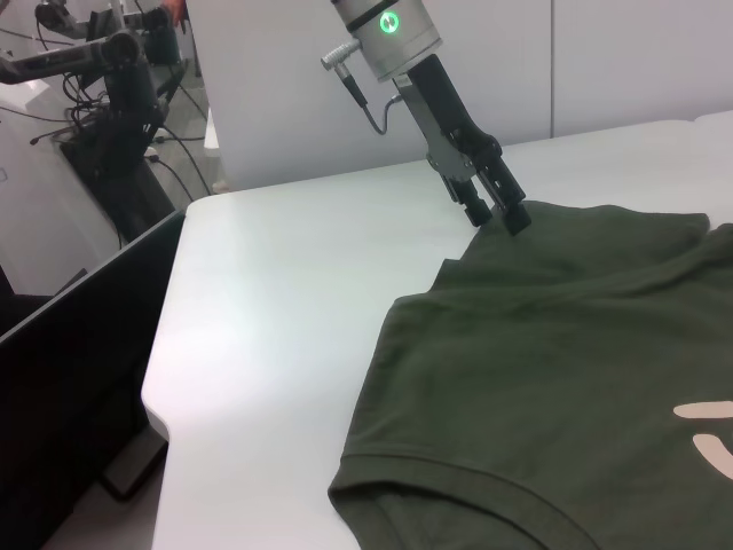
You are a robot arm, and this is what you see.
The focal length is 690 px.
Estimate the camera's range to the spot at pixel (69, 240).
1: 0.933 m 2: 1.679 m

2

Work out how much farther the spot at pixel (481, 264) lies from the camera than the spot at pixel (580, 316) does.
1: 0.037 m 2: 0.080 m

2

What's the camera's distance to the spot at pixel (709, 350)?
1: 0.198 m 2: 0.423 m

2

